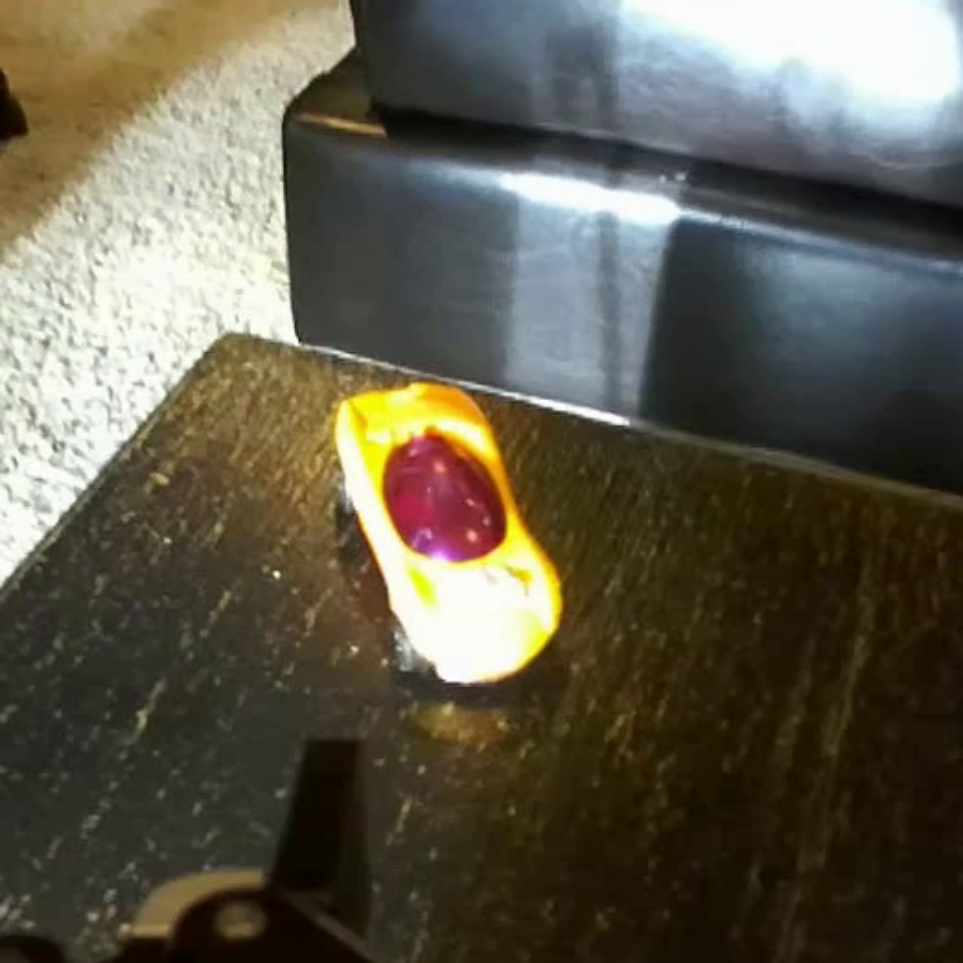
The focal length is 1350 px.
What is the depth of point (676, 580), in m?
0.269
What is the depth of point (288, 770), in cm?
23.3
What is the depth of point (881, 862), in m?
0.225
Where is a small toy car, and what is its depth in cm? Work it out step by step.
Position in the image: (466, 571)
Opposite edges: (374, 557), (513, 505)
Apparent size = √((513 - 374)² + (557 - 505)²) = 148 px
Real size ≈ 2.8 cm
Depth = focal length · real size / apparent size = 1350 · 2.8 / 148 = 25.5 cm
